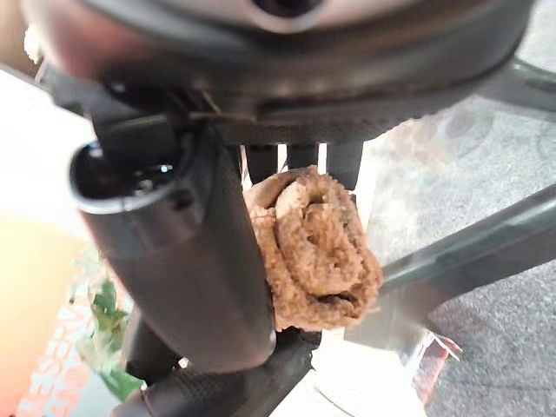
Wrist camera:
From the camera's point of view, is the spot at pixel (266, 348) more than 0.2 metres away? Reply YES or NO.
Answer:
NO
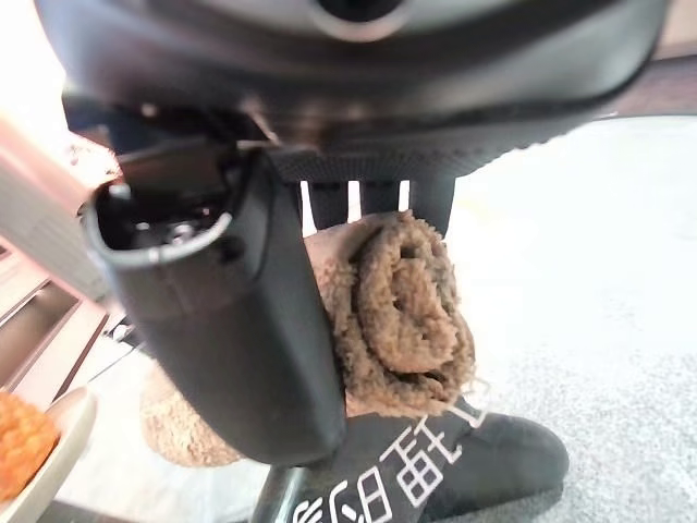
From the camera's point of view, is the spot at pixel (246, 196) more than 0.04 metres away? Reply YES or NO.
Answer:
YES
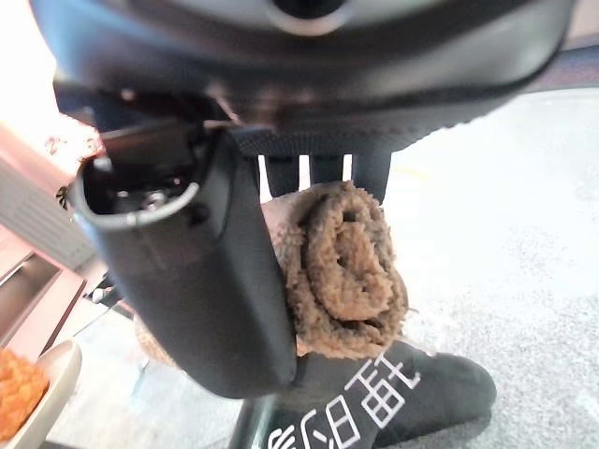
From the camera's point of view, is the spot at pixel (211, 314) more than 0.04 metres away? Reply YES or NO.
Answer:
YES
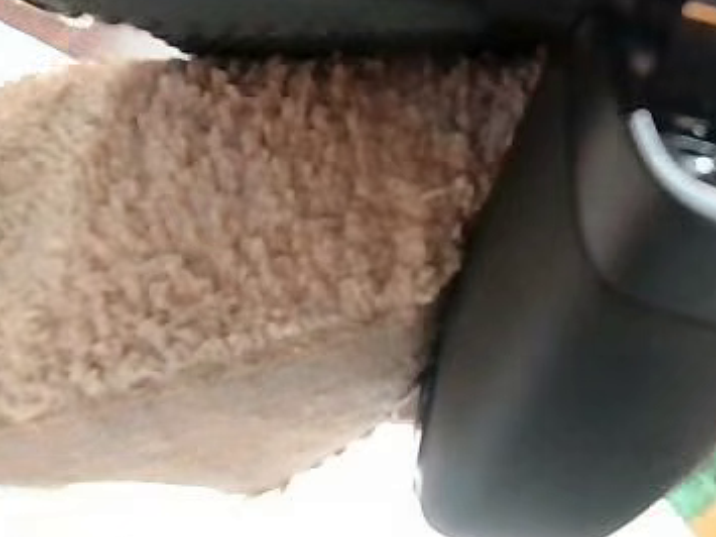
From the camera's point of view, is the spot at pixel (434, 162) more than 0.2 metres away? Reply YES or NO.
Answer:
NO
